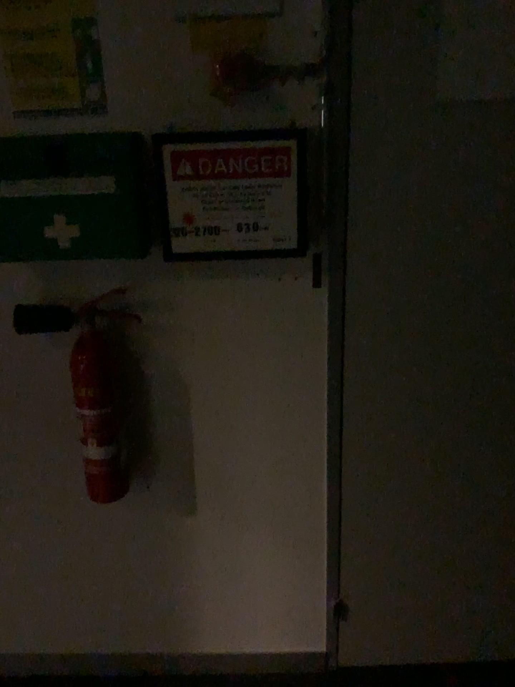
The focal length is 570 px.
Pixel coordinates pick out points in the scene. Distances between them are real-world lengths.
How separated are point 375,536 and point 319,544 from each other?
156 millimetres

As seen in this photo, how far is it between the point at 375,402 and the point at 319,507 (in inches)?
13.4

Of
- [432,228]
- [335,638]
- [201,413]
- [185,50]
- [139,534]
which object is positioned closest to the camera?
[185,50]

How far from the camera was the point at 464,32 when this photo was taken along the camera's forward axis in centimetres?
111

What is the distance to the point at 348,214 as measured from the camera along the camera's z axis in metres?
1.25

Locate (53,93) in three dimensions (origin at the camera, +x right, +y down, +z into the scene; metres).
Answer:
(-0.42, -0.50, 1.17)

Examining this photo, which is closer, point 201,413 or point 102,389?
point 102,389

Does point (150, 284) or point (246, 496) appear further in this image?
point (246, 496)

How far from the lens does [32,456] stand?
1.48 metres

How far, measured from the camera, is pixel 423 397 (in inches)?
55.3

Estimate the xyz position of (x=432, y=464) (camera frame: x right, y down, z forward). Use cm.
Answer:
(45, 33, 147)

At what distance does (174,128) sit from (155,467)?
0.83m

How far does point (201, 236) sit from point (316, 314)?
0.33m

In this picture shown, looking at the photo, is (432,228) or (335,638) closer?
(432,228)

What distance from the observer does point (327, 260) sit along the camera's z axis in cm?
127

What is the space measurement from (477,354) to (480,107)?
0.55 meters

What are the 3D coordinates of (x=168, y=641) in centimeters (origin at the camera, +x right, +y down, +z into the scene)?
(-26, 91, 170)

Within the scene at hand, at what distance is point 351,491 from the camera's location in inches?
59.1

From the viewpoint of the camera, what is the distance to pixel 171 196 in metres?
1.17

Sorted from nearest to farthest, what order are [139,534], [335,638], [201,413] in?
[201,413] < [139,534] < [335,638]

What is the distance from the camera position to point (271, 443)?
146 centimetres

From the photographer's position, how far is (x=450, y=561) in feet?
5.21

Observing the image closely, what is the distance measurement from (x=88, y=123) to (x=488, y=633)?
1752mm
